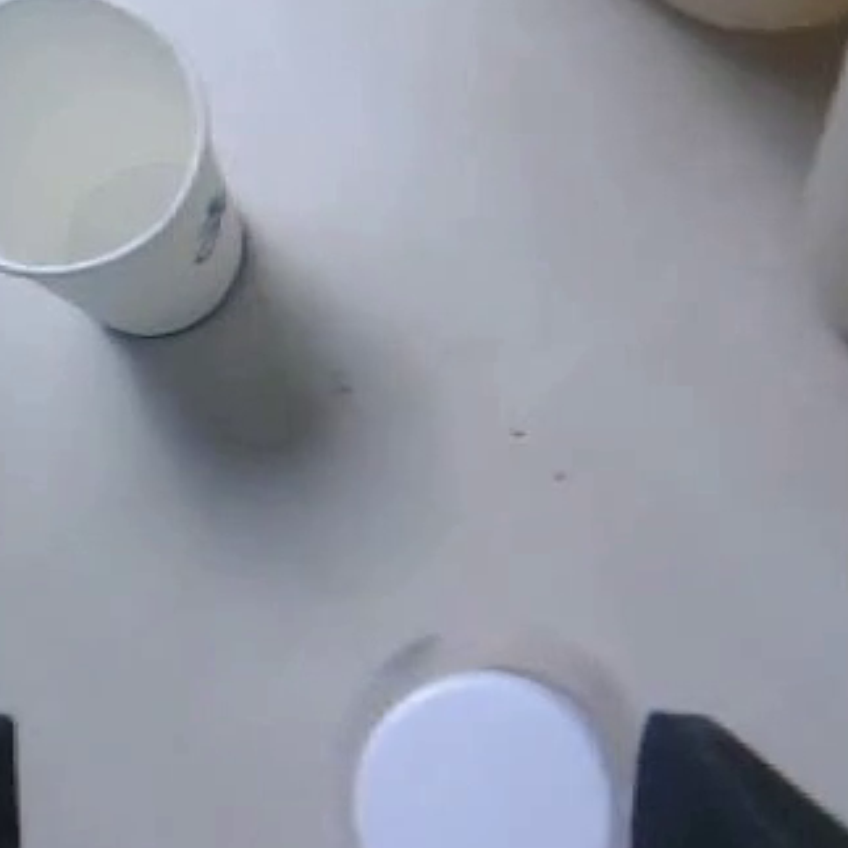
horizontal and vertical gripper correction for the white paper cup seen at (64, 164) - 0.074 meters to the left, 0.021 meters up
depth of the white paper cup seen at (64, 164) - 0.368 meters
